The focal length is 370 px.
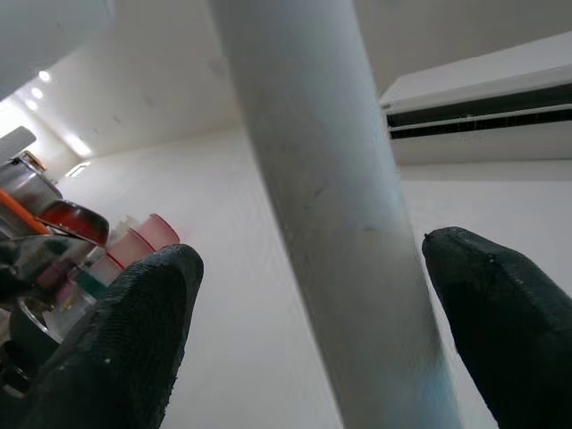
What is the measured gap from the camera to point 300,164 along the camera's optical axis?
0.076m

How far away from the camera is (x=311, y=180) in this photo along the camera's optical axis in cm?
7.6

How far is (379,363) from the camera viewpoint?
0.083 metres

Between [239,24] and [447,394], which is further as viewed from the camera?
[447,394]

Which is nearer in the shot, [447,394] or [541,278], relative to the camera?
[541,278]

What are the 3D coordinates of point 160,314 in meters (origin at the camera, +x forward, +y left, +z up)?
(0.075, 0.026, -0.020)

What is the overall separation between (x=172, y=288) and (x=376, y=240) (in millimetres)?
47

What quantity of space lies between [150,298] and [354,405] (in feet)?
0.177

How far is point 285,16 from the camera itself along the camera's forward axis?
0.224 feet

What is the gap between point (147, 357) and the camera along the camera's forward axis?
6.8 cm

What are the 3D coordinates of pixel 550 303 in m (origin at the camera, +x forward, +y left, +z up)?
(0.060, -0.044, -0.015)

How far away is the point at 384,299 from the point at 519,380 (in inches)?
1.10

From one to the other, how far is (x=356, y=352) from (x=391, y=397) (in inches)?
0.51

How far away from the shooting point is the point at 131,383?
6.2cm

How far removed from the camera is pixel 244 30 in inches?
2.73

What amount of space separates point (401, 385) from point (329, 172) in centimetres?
5.2

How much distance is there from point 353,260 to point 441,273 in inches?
0.92

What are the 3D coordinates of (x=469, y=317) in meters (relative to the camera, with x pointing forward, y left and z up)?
(0.078, -0.039, -0.022)

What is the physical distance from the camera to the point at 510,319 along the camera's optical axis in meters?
0.066

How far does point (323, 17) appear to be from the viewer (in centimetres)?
7.0
